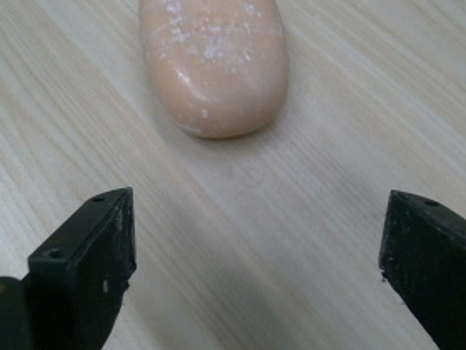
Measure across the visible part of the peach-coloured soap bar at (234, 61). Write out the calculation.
True size ~ 5.5 cm
Opposite edges: (145, 61), (287, 61)
Size in pixels = 287 - 145 = 142 px
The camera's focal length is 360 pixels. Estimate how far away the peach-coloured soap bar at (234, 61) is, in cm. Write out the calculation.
Distance from the camera = focal length * true size / size in pixels = 360 * 5.5 / 142 = 13.9 cm
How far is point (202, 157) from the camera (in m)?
0.152
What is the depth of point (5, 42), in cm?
16.2
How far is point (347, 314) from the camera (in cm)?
13.7
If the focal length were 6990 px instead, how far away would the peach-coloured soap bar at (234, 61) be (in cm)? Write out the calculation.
Distance from the camera = focal length * true size / size in pixels = 6990 * 5.5 / 142 = 270.7 cm
